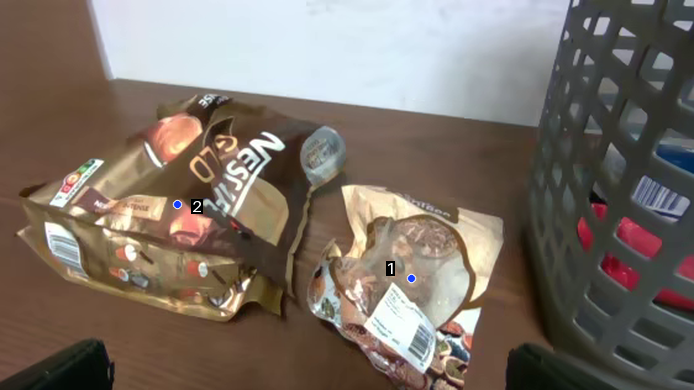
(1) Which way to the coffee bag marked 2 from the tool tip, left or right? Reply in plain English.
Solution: Hmm, left.
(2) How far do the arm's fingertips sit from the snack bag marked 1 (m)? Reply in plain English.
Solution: Around 0.221 m to the snack bag marked 1.
